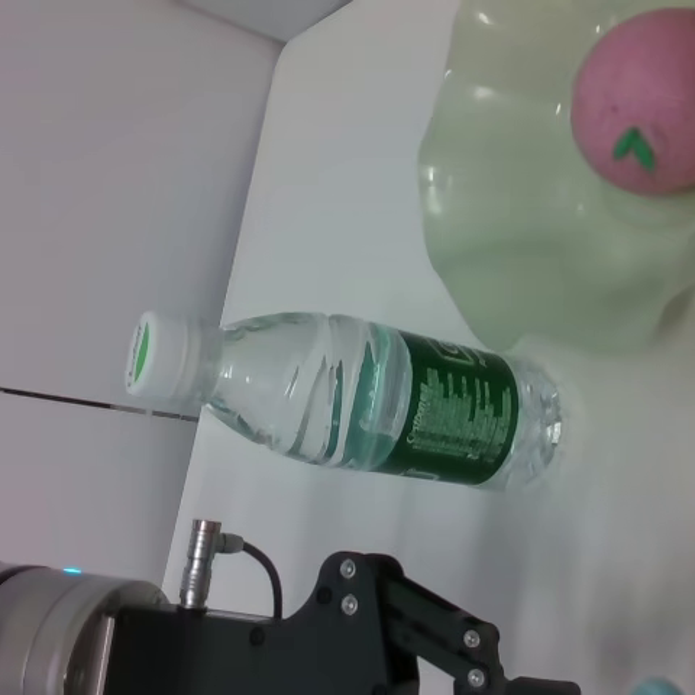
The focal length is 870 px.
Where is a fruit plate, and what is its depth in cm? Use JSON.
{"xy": [542, 249], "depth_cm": 38.3}
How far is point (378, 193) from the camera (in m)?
0.575
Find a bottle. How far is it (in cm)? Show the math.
Location: (335, 391)
Endpoints: (130, 350), (559, 436)
Size in pixels = √((559 − 130)² + (436 − 350)²) = 438 px
Physical size ≈ 17.9 cm
Distance from the camera = focal length × physical size / size in pixels = 870 × 17.9 / 438 = 35.6 cm
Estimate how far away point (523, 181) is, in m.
0.403
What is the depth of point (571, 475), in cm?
37.0
